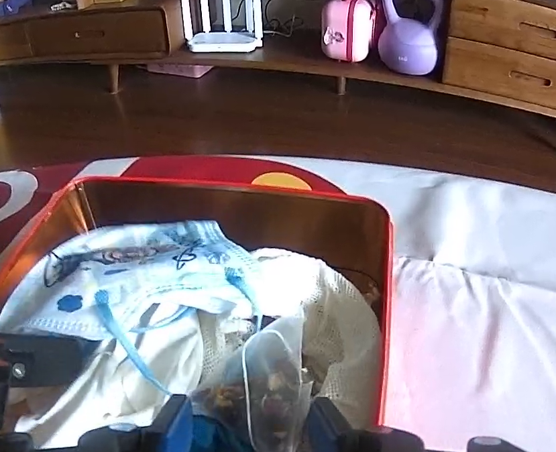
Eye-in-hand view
Say how far the surface at 265,102 is from the surface at 222,47. (Unit: cm) 23
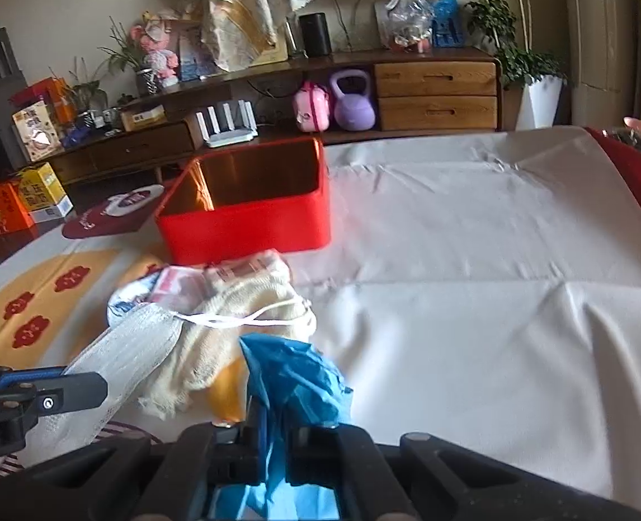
Say how far the surface at 470,397 is from the surface at 339,237. (Unit: cm) 23
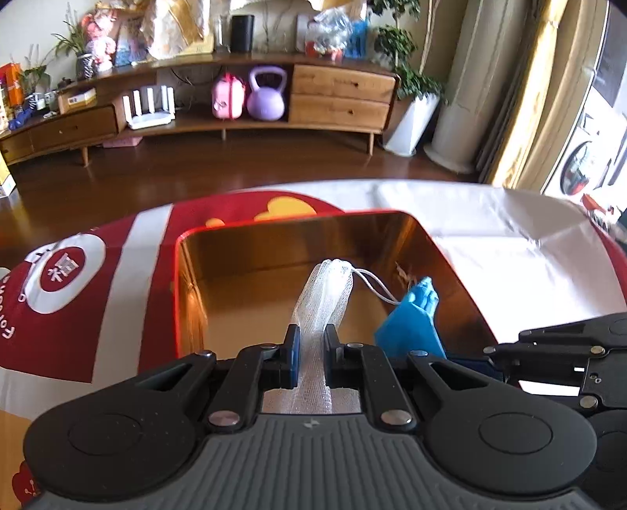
Say how far the surface at 493,319 is from the surface at 77,163. (Unit: cm) 183
